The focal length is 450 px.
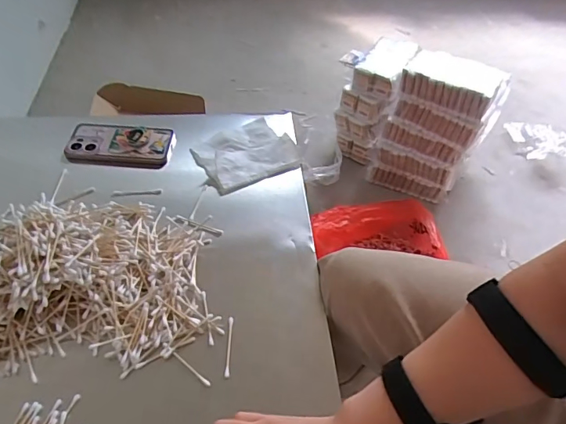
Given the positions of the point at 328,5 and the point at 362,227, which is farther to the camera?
the point at 328,5

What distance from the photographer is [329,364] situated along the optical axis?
50.5cm

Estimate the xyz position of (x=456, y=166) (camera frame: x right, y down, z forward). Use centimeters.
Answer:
(42.4, -11.2, 112.2)

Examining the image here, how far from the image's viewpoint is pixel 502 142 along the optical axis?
1.439 meters

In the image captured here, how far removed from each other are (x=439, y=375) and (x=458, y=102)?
806 millimetres

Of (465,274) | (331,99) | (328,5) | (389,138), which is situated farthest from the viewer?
(328,5)

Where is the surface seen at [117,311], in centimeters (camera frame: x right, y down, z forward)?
(-19.1, 11.6, 51.4)

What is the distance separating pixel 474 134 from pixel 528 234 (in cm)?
35.1

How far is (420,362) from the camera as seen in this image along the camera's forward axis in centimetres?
35.8

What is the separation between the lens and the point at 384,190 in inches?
50.85

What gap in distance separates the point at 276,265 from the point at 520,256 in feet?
2.683

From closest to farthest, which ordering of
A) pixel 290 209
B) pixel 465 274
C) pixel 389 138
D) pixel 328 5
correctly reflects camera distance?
1. pixel 465 274
2. pixel 290 209
3. pixel 389 138
4. pixel 328 5

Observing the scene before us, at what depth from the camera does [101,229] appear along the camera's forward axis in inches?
21.78

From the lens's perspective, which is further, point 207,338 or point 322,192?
point 322,192

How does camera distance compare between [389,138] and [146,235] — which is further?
[389,138]

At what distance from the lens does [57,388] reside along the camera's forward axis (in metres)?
0.468

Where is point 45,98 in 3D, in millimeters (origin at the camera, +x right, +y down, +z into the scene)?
(-764, -366, 1408)

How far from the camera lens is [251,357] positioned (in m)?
0.512

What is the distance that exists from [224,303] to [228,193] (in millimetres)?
173

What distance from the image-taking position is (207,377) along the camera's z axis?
490mm

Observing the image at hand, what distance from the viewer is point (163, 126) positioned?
2.407 ft

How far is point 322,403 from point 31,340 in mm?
328

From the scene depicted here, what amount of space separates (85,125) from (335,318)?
1.666 ft
